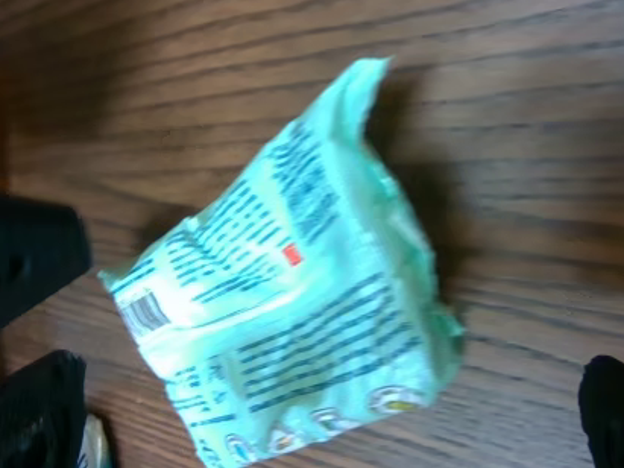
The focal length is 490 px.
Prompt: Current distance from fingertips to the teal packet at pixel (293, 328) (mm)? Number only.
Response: 30

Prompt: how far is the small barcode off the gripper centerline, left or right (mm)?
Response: left: 60

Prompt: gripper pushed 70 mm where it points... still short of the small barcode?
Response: no

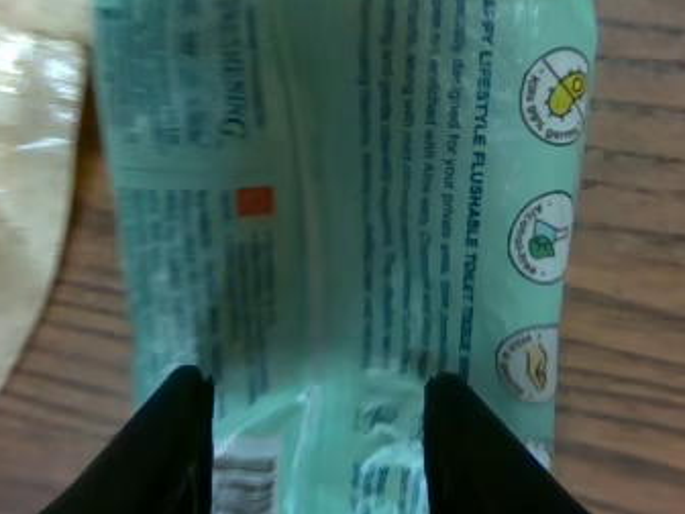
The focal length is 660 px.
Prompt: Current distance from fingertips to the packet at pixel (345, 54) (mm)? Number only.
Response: 50

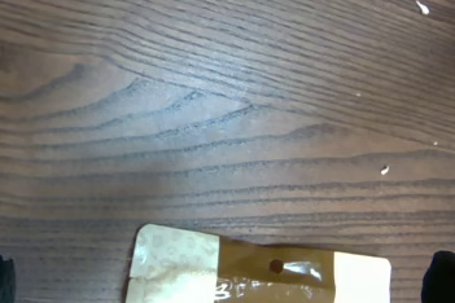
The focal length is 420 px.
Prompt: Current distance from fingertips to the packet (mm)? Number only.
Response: 133

